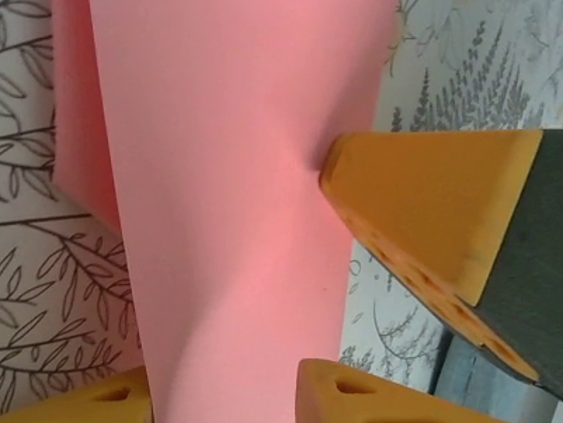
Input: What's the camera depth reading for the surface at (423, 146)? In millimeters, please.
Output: About 115 millimeters.
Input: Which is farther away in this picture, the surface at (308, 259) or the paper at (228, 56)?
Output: That would be the surface at (308, 259).
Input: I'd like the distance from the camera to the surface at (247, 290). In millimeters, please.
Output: About 120 millimeters from the camera.
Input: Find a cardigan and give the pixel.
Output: I can't tell, because I don't see any cardigan.
